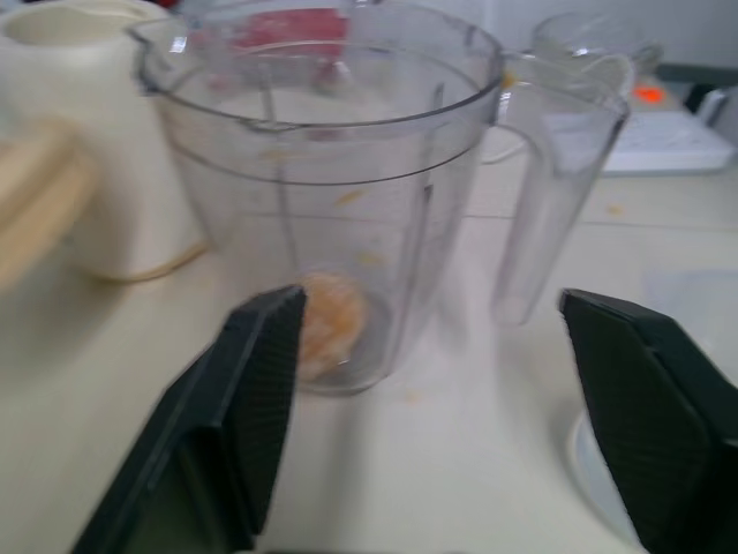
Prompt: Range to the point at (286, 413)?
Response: 3.3 inches

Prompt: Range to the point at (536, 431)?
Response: 9.7 inches

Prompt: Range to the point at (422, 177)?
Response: 5.3 inches

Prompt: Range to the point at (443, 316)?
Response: 11.7 inches

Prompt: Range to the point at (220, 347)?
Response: 2.7 inches

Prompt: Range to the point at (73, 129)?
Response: 9.3 inches

